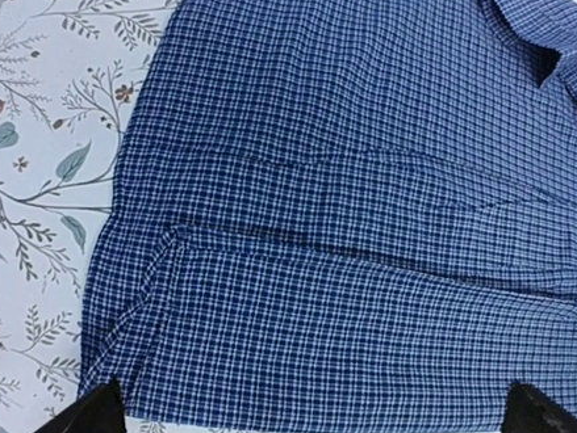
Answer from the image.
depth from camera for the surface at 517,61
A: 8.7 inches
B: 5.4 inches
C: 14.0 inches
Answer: C
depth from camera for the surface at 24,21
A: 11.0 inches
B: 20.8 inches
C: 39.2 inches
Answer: A
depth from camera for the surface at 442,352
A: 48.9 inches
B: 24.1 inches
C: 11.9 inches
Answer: C
